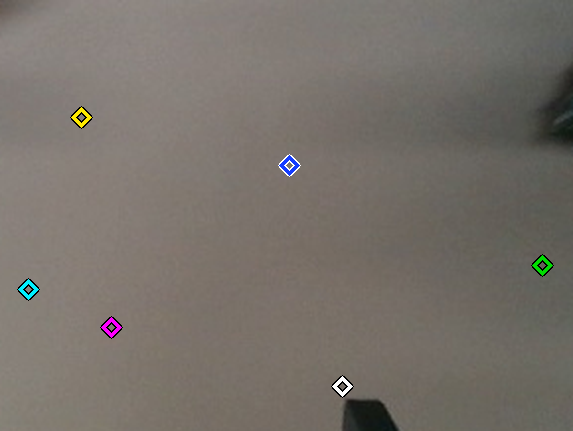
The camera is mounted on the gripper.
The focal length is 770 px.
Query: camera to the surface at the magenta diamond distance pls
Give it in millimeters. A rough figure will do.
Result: around 405 millimetres
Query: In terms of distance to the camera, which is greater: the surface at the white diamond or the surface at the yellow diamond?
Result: the surface at the white diamond
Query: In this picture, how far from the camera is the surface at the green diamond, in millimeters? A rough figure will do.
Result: around 405 millimetres
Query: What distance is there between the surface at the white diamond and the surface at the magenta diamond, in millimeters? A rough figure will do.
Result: around 130 millimetres
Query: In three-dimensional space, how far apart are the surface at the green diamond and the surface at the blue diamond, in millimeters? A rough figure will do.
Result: around 139 millimetres
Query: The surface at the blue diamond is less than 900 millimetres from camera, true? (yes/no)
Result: yes
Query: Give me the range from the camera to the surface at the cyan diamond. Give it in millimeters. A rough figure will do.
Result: around 390 millimetres
